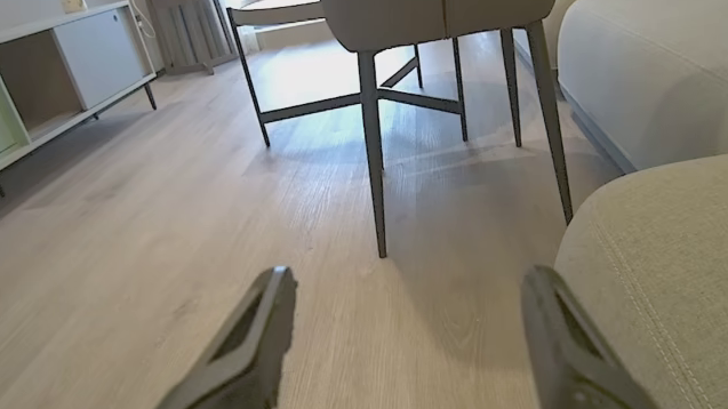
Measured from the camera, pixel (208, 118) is 2.55 metres away.
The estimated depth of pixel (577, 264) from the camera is 0.50 metres.
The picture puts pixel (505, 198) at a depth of 1.28 metres.
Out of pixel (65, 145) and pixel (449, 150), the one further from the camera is pixel (65, 145).
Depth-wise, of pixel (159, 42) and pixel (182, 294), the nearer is pixel (182, 294).
